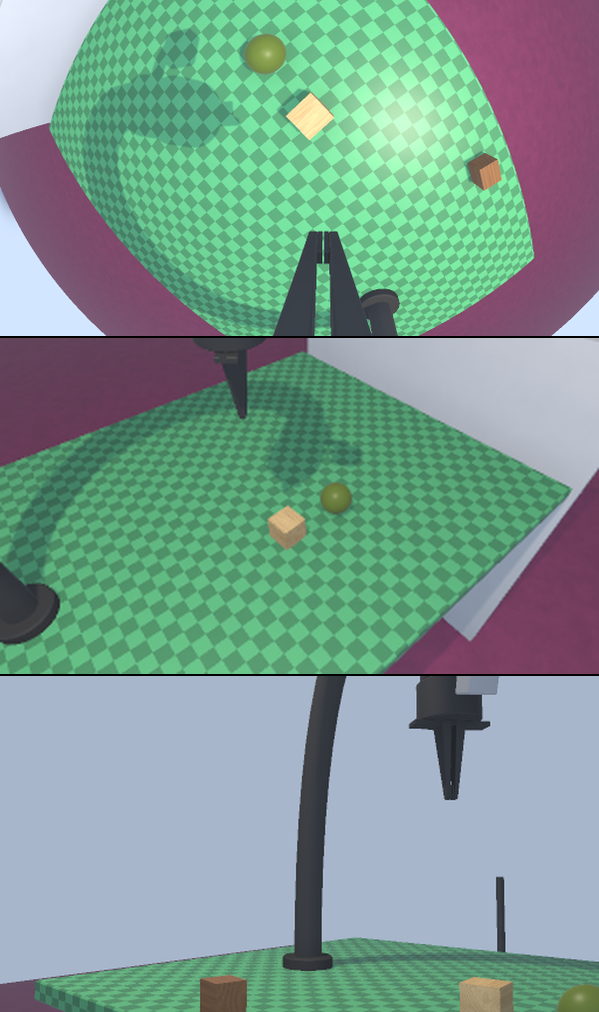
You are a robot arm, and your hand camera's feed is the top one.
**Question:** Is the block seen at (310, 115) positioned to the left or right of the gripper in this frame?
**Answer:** From what I can see, left.

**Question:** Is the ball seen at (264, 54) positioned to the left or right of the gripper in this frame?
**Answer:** From what I can see, left.

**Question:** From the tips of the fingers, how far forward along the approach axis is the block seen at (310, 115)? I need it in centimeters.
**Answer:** 20.9 centimeters along the approach axis.

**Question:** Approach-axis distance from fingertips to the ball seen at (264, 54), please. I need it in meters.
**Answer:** I'd say 0.197 meters.

